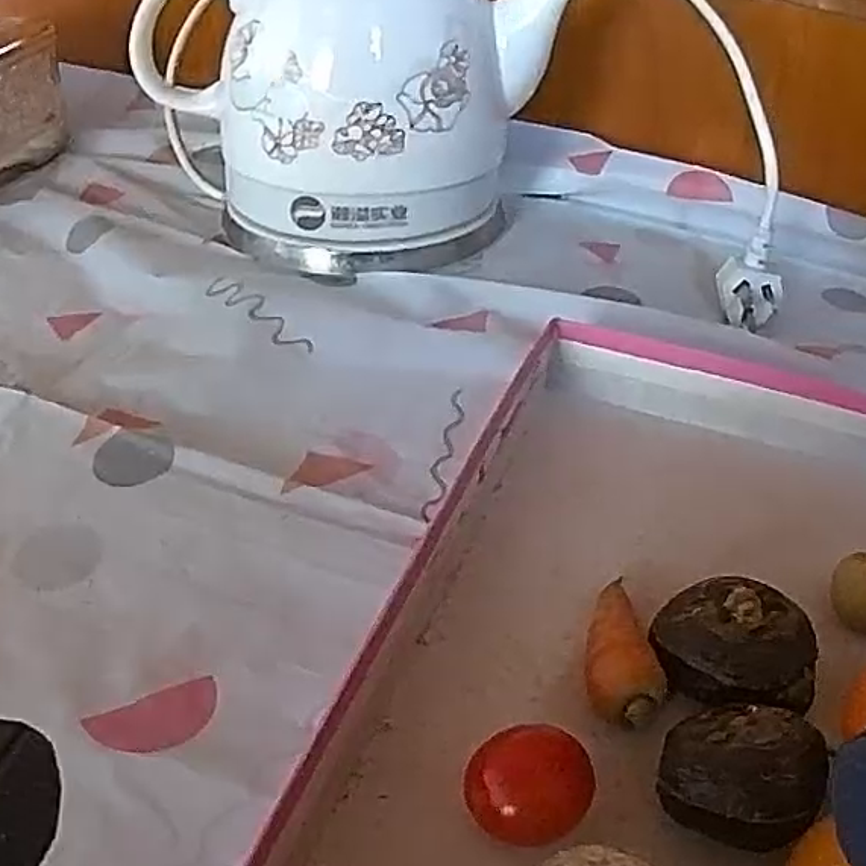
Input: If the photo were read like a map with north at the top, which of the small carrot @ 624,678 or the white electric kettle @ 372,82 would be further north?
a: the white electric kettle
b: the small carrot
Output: a
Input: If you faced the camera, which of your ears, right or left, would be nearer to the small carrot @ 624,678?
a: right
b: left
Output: b
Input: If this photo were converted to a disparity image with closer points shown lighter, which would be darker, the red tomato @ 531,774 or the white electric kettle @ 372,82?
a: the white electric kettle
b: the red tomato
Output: a
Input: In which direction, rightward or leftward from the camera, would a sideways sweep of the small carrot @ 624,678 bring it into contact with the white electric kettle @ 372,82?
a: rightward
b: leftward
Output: b
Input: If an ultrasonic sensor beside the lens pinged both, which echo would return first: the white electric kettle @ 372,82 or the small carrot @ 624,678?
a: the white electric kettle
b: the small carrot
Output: b
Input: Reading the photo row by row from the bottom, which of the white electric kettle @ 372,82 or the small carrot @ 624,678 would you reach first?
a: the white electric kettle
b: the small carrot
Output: b
